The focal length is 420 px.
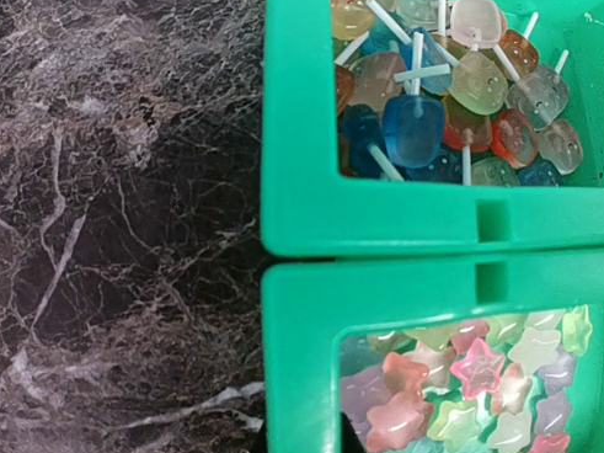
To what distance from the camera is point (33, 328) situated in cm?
12.7

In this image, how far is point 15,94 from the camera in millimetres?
131

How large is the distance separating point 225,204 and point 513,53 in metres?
0.13

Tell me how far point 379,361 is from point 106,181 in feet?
0.36

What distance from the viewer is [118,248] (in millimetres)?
135

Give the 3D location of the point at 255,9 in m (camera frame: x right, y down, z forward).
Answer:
(-0.018, -0.084, 0.149)

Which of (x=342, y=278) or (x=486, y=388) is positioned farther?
(x=486, y=388)

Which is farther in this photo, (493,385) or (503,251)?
(493,385)

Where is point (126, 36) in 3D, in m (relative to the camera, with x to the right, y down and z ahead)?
(-0.067, -0.072, 0.140)

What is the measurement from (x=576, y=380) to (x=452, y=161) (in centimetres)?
10.8

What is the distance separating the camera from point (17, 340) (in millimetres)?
126

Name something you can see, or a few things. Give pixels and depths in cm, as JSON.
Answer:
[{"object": "green bins", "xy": [406, 230], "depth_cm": 5.8}]

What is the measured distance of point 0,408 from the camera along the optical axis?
0.12 metres

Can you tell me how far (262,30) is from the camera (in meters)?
0.15

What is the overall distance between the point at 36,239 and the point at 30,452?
0.272ft

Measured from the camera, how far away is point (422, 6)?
5.52 inches

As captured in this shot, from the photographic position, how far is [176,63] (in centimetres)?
14.3

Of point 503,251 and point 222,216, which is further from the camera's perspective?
point 222,216
